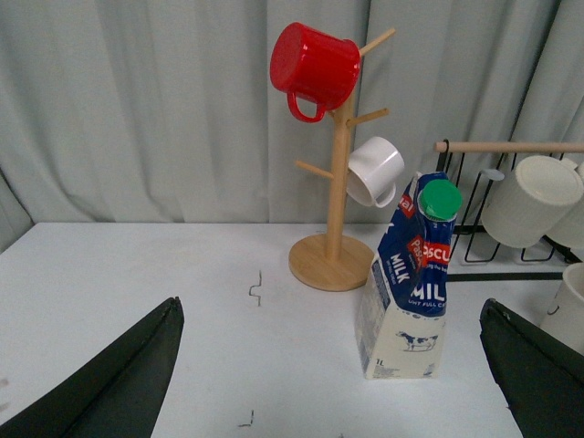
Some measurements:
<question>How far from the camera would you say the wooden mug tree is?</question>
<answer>20 inches</answer>
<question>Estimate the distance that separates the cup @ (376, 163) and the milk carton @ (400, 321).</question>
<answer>8 inches</answer>
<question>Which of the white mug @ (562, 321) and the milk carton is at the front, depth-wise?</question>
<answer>the milk carton</answer>
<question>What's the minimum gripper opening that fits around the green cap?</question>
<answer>1 inch</answer>
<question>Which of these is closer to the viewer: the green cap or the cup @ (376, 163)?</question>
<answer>the green cap</answer>
